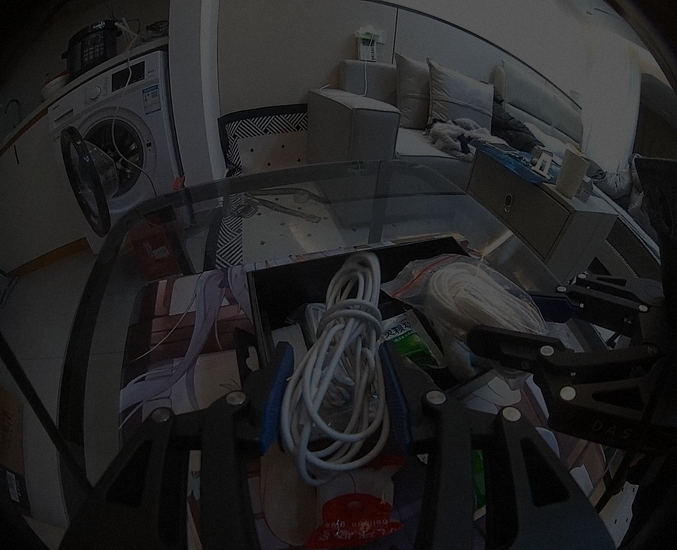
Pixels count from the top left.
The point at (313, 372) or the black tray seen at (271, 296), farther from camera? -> the black tray seen at (271, 296)
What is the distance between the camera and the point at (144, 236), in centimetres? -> ~33.2cm
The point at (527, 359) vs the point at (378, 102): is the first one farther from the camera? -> no
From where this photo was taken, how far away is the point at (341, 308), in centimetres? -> ~12.2cm
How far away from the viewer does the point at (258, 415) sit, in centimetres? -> ~7.2cm
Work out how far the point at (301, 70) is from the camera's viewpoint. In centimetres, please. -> ~112.1cm
